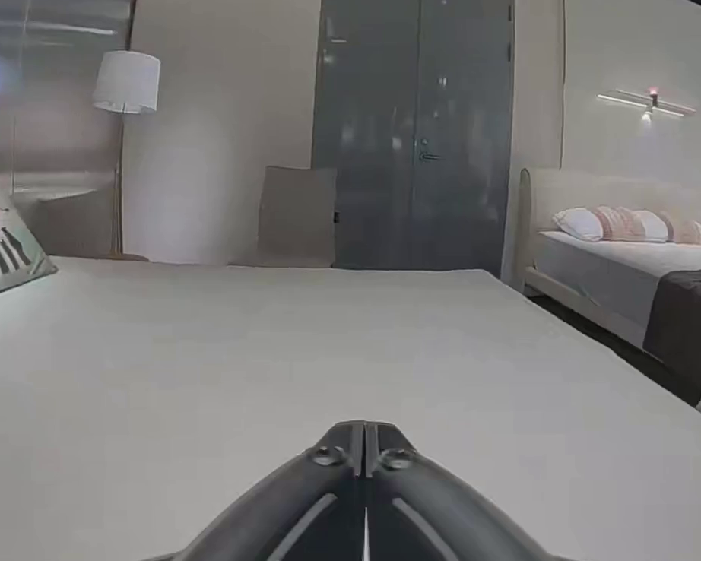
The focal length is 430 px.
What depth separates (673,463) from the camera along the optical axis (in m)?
0.422

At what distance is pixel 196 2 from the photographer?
2501mm

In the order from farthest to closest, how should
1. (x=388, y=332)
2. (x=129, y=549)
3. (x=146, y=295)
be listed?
(x=146, y=295) → (x=388, y=332) → (x=129, y=549)

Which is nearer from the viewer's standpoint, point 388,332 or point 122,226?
point 388,332

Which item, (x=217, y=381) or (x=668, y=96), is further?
(x=668, y=96)

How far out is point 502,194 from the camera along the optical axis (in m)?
2.997

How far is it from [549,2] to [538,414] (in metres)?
3.356

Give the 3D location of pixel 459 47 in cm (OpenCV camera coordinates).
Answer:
(76.8, -165.0, 270.5)

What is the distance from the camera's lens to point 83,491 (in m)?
0.371

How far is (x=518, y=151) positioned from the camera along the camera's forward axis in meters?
2.921

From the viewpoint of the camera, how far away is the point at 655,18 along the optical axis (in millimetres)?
2663

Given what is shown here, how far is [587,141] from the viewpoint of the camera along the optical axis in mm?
2908

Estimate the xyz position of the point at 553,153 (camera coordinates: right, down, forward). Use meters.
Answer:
(1.534, -0.941, 2.936)

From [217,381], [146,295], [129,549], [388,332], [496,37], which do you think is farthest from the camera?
[496,37]

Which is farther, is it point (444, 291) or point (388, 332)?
point (444, 291)

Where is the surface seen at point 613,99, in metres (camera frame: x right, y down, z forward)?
(2.116, -1.419, 2.834)

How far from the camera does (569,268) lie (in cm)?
238.8

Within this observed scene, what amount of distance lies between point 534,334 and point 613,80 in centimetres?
309.0

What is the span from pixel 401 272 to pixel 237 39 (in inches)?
87.05

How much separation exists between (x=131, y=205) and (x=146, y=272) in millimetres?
1854

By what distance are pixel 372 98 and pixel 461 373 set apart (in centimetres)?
249.0

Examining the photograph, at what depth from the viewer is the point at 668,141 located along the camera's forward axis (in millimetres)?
2939

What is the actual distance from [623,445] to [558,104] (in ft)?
10.112
